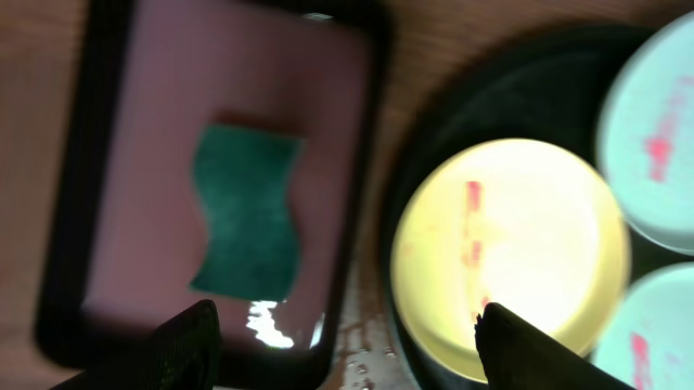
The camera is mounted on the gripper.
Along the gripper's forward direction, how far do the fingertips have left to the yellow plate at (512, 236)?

Along where the gripper points, the separation between its tips and the yellow plate is 16.6 centimeters.

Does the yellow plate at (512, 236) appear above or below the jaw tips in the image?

In the image, the yellow plate at (512, 236) is above the jaw tips.

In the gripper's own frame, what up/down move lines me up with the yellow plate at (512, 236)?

In the end effector's frame, the vertical correction needed to align with the yellow plate at (512, 236) is 8.0 centimeters down.

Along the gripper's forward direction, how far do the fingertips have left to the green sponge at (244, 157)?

Along where the gripper points, the separation between its tips and the green sponge is 14.7 centimeters.

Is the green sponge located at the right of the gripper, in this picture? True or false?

false

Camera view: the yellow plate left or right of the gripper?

The yellow plate lies to the gripper's right.

